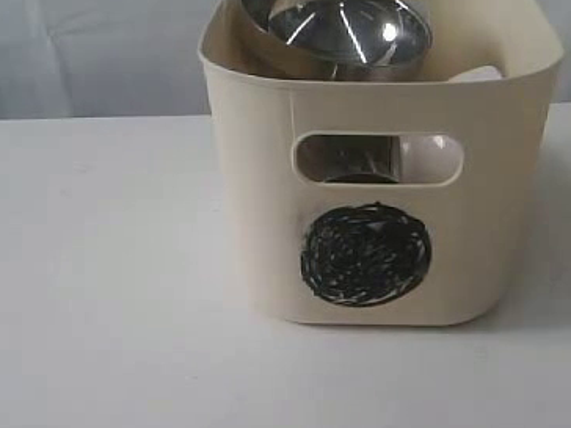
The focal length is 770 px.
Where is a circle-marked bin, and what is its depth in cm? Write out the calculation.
Pixel: (370, 272)
Opposite edges: (218, 149), (537, 149)
Apparent span = 537 - 218 = 319 px
Real span ~ 14.8 cm
Depth = focal length * real span / apparent span = 770 * 14.8 / 319 = 35.7 cm
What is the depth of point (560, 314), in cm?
43.8
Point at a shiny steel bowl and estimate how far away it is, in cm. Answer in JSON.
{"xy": [331, 21], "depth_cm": 48.4}
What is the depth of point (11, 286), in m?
0.469
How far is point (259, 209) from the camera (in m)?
0.371
